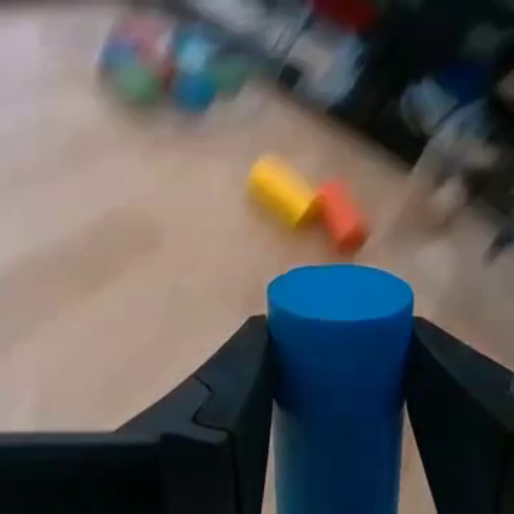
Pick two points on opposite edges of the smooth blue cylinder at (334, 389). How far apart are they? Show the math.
Physical size ≈ 2.5 cm
Edge pixels: (279, 389), (401, 389)
Size in pixels = 401 − 279 = 122 px
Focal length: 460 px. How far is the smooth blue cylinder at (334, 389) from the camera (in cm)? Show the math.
Distance from the camera = focal length × physical size ÷ size in pixels = 460 × 2.5 ÷ 122 = 9.4 cm
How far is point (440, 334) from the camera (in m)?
0.09
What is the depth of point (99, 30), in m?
0.51
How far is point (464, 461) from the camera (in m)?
0.07
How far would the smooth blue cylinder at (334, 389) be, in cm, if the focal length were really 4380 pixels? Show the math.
Distance from the camera = focal length × physical size ÷ size in pixels = 4380 × 2.5 ÷ 122 = 89.8 cm
